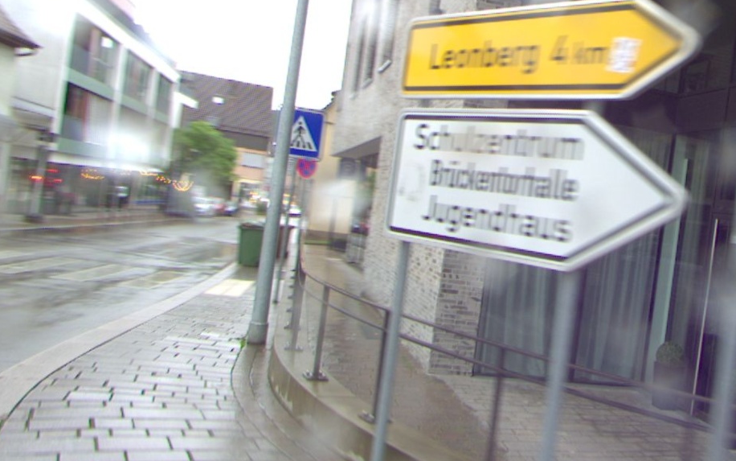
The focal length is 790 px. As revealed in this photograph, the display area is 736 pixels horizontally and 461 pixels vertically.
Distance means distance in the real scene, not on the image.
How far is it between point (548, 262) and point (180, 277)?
1440cm

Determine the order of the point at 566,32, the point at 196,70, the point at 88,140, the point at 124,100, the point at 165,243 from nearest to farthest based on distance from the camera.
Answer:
the point at 566,32
the point at 196,70
the point at 165,243
the point at 88,140
the point at 124,100

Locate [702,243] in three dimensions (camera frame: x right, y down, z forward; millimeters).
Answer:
(1221, 47, 2740)

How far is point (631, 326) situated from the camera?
10.8 metres

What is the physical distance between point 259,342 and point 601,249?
79.4 feet

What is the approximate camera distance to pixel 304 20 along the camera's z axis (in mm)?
8463

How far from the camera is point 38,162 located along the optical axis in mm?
36125

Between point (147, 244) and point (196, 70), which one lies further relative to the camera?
point (147, 244)

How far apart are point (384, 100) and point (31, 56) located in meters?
22.4

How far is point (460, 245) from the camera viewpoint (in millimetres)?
3722

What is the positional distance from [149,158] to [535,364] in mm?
45181

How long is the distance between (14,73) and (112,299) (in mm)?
20420

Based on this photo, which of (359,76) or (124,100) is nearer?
(359,76)

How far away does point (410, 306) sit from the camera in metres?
12.0

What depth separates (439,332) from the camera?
401 inches

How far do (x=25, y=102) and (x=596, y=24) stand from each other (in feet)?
103

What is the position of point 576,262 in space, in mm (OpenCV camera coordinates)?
(861, 130, 3180)

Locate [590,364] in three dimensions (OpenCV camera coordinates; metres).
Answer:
(3.15, 1.82, 10.89)

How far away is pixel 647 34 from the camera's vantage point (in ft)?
9.76

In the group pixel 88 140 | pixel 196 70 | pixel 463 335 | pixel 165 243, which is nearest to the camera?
pixel 463 335

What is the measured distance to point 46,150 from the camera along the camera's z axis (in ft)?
98.6

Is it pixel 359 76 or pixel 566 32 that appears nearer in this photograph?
pixel 566 32

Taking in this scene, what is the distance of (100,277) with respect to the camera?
1470 centimetres
